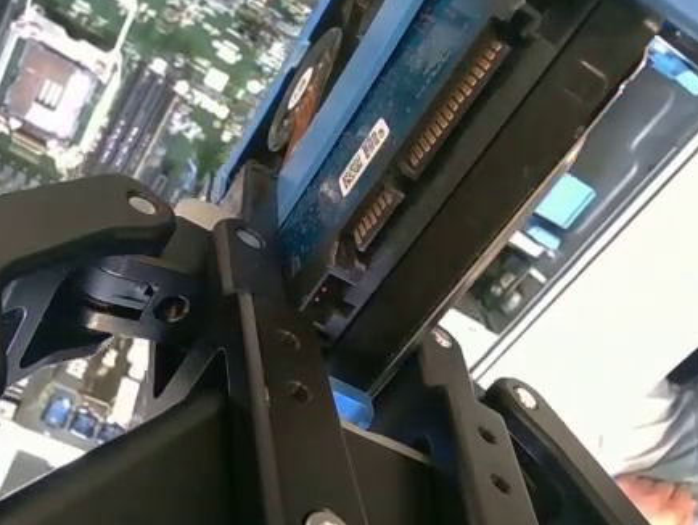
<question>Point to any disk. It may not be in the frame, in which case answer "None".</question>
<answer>(439, 142)</answer>
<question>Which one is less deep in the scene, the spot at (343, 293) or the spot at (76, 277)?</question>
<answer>The spot at (76, 277).</answer>
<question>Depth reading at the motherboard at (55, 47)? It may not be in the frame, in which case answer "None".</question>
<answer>41.4 centimeters.</answer>
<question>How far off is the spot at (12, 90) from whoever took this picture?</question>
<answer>42.5 centimeters.</answer>
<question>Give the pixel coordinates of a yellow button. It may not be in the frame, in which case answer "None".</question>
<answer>None</answer>
